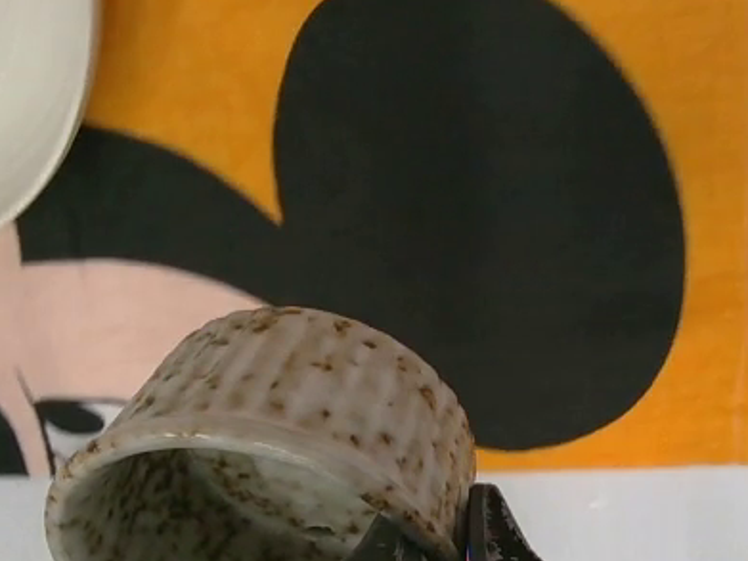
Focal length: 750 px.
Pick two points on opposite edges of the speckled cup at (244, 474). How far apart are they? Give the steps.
Actual span ≈ 7.4 cm
Edge pixels: (47, 533), (462, 410)
Span in the image = sqrt((462 - 47)^2 + (533 - 410)^2) = 433 px
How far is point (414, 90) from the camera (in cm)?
23.7
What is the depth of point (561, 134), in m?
0.235
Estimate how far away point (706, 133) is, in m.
0.228
